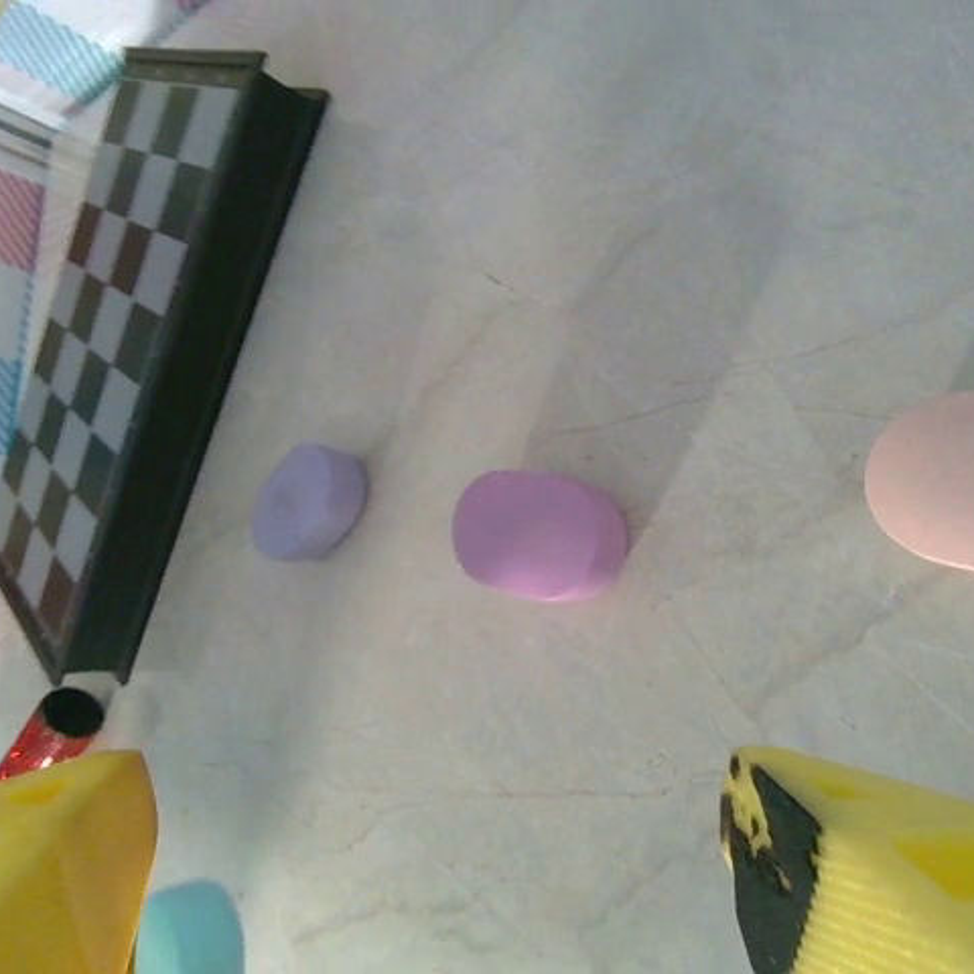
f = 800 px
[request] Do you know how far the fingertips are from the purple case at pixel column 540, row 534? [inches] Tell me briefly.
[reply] roughly 6.5 in
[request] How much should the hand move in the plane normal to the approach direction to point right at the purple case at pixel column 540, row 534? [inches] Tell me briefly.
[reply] You'd move 1.4 in right and 2.0 in down.
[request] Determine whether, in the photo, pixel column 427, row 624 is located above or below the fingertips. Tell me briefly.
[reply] Pixel column 427, row 624 appears above the fingertips in the photo.
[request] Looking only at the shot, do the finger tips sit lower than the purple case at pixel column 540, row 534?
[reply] Yes.
